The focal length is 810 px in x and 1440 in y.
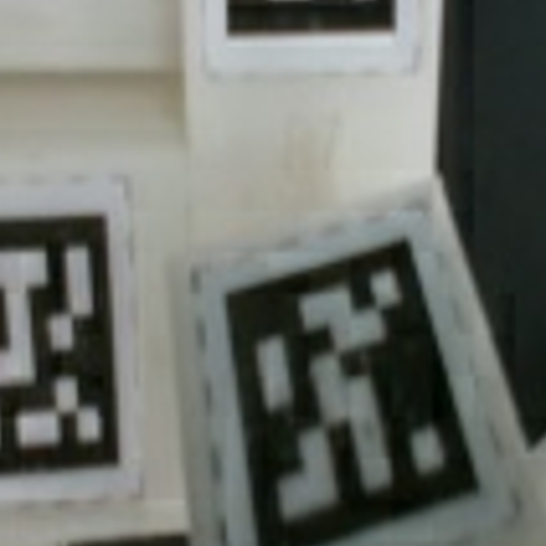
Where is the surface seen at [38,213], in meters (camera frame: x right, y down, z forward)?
(-0.036, -0.005, 0.129)

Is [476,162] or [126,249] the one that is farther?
[476,162]

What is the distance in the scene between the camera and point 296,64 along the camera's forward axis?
12.9 centimetres

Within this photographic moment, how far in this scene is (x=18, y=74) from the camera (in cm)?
13.9

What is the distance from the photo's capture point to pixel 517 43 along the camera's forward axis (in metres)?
0.19

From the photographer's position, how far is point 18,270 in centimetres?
13.0

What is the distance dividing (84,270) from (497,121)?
0.361 feet

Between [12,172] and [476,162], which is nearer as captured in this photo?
[12,172]

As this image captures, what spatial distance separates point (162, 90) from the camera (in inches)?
5.39

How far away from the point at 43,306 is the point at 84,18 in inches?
1.10

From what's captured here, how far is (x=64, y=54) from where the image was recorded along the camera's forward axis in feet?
0.45

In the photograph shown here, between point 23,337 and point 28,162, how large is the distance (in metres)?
0.02

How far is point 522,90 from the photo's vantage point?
0.644 feet

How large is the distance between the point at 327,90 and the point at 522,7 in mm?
82

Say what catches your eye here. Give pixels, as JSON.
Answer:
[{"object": "block", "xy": [357, 430]}]

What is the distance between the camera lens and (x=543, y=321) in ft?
0.69

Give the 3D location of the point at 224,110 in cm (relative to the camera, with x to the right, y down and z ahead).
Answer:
(-0.8, -1.4, 13.0)
